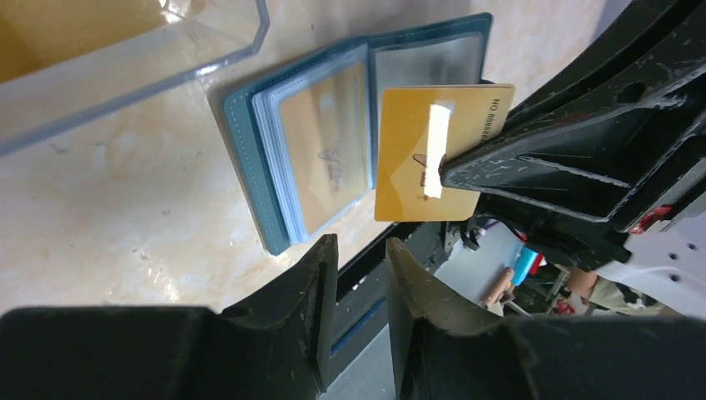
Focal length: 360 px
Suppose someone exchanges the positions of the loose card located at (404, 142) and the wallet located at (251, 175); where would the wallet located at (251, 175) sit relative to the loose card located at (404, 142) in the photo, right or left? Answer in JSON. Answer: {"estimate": "right"}
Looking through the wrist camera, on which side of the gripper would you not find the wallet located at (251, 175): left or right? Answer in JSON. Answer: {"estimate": "right"}
